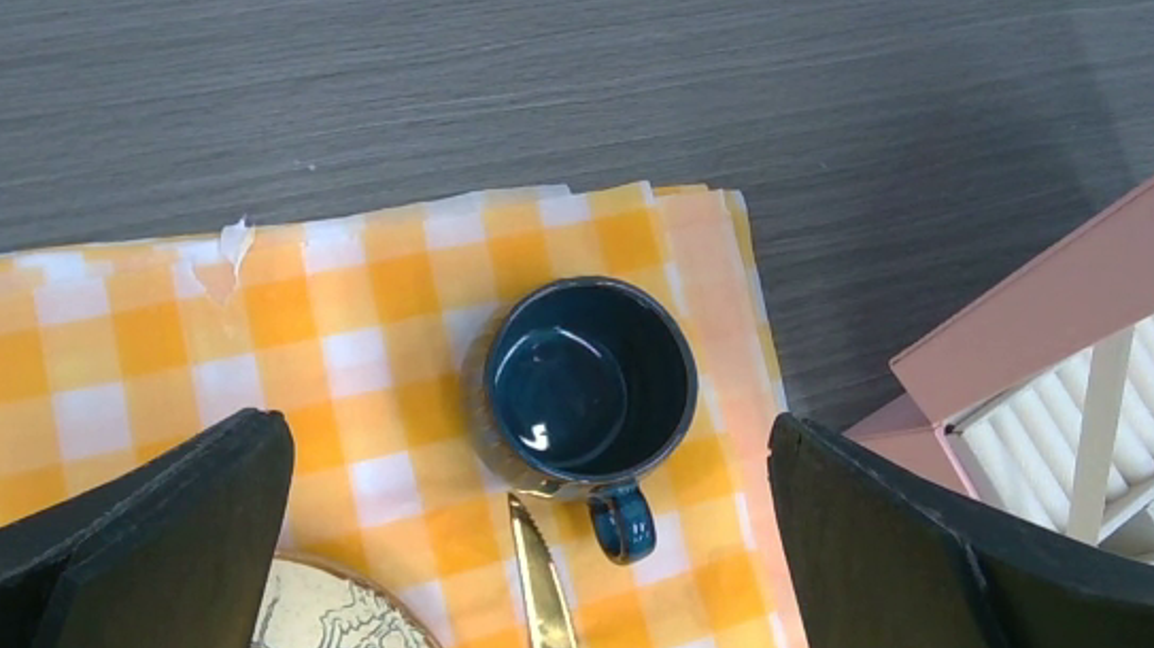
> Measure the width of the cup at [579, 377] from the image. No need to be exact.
The cup at [579, 377]: about 8 cm.
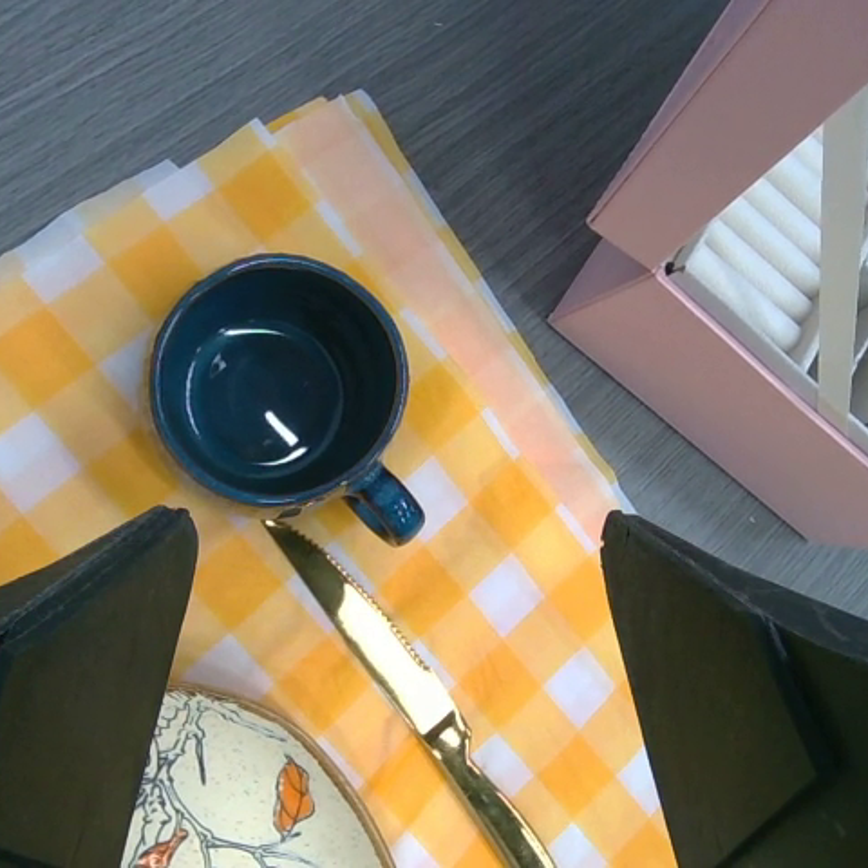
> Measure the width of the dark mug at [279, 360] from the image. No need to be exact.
The dark mug at [279, 360]: about 7 cm.
